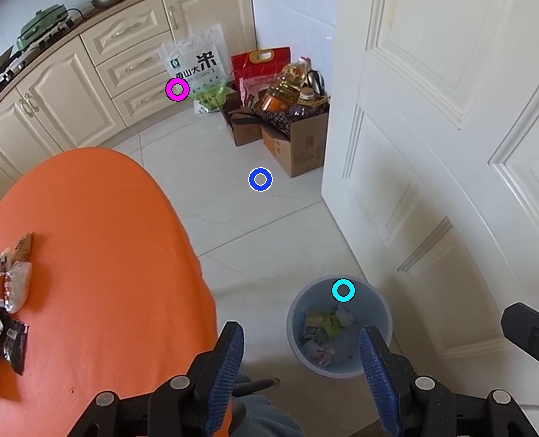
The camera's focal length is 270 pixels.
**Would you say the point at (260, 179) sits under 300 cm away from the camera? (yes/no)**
Yes.

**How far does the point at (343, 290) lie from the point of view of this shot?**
76 cm.

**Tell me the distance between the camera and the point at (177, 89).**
141 cm.

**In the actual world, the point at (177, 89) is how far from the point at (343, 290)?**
138 cm.

